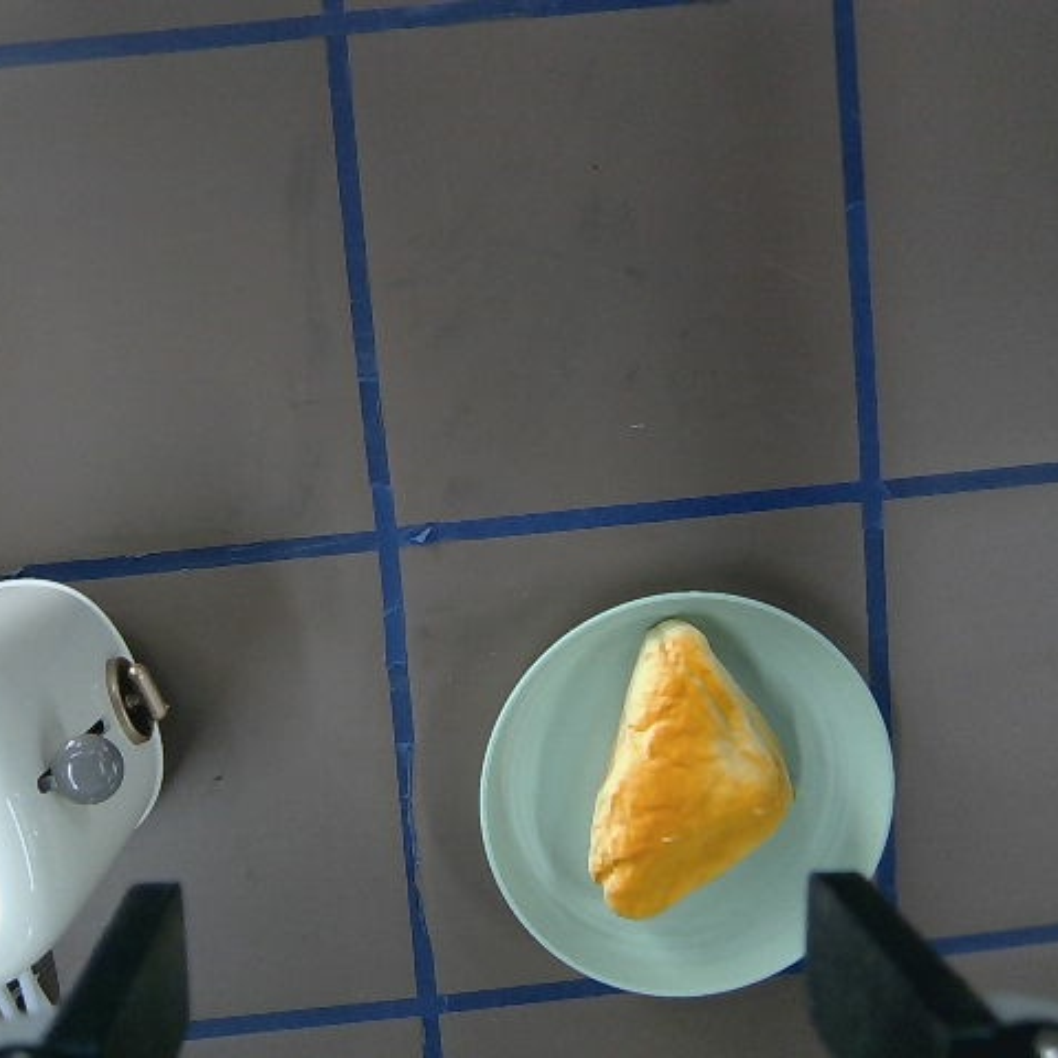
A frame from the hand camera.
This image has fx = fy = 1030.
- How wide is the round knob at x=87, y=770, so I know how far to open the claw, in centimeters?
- 2.4 centimeters
